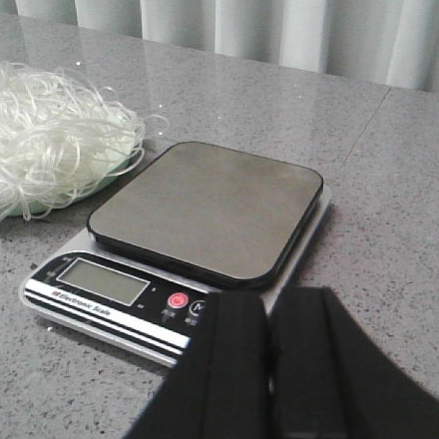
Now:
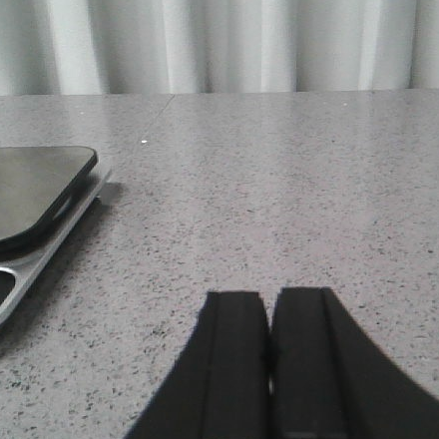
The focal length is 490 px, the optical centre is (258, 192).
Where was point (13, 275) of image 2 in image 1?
hidden
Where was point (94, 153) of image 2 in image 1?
[321, 180]
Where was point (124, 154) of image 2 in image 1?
[338, 164]
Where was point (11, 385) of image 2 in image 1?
hidden
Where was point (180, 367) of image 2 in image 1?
on the gripper
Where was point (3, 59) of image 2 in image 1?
[237, 21]
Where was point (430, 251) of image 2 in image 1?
out of view
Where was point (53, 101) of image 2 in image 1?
[273, 73]
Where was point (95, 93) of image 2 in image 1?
[311, 69]
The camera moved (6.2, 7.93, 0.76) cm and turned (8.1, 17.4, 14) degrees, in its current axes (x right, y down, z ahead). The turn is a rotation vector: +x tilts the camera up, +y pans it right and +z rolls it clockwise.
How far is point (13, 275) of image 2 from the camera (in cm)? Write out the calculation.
Match in image 1: hidden, so can't triangulate
Estimated depth ≈ 26.1 cm
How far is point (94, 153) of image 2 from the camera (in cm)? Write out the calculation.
Match in image 1: (321, 180)
Lens distortion: small
Without the rotation = (321, 180) rotated by (-8.1, -17.4, -14) degrees = (176, 253)
Shift in y = 253 − 153 = 100 px
Pixels from centre = 253 − 192 = 61 px
Depth = (focal length × move down − pixels from centre × move ahead) ÷ shift = (490 × 7.93 − 61 × 0.76) ÷ 100 = (3885.7 − 46.36) ÷ 100 = 3839.34 ÷ 100 = 38.4 cm
